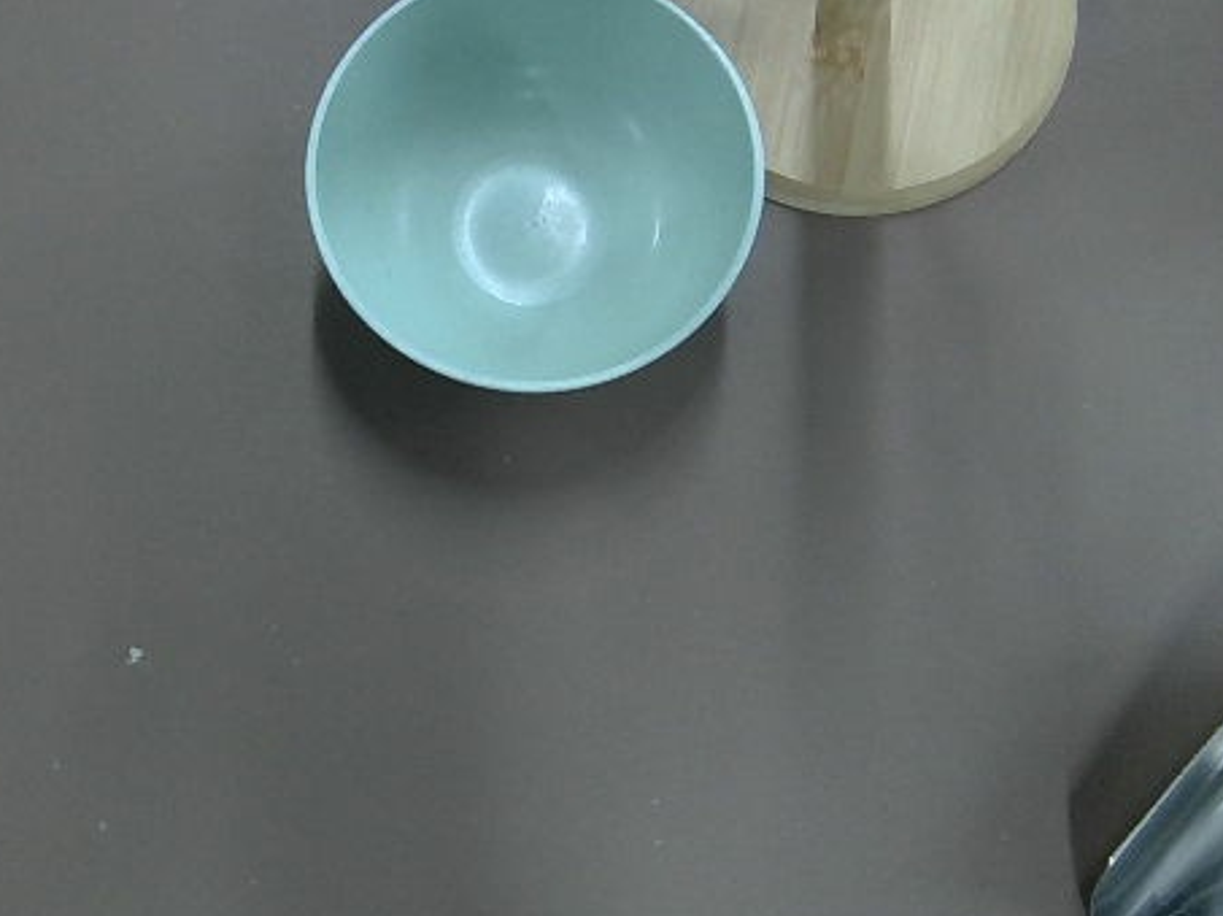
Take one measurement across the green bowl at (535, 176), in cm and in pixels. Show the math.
Real size: about 13.4 cm
Opposite edges: (306, 175), (762, 175)
Apparent size = 762 - 306 = 456 px
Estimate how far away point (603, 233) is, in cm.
41.1
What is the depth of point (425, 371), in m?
0.414
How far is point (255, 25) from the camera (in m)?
0.440
